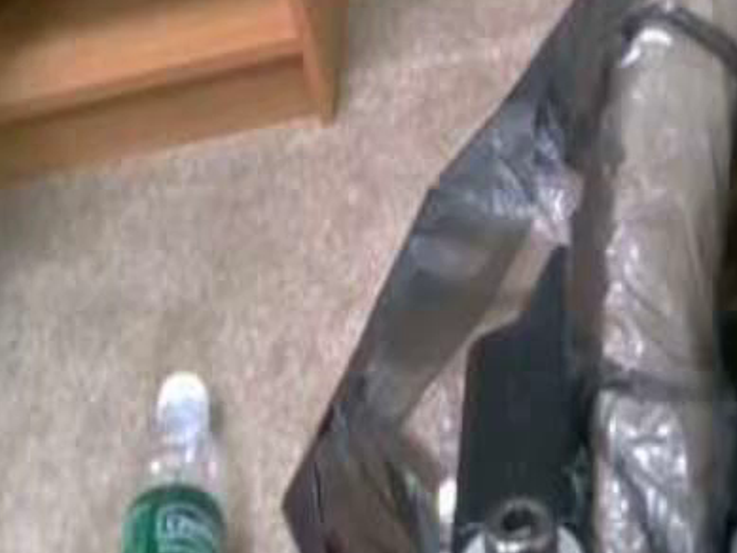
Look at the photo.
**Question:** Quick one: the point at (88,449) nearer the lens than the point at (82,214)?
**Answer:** yes

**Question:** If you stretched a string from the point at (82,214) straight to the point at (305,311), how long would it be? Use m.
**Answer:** 0.245 metres

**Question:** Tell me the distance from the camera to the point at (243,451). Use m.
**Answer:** 0.637 metres

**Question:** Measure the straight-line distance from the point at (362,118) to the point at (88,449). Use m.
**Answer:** 0.310 metres

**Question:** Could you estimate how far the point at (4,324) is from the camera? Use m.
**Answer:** 0.776 metres

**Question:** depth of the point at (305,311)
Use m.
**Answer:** 0.704 metres

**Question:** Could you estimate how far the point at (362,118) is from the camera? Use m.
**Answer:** 0.834 metres

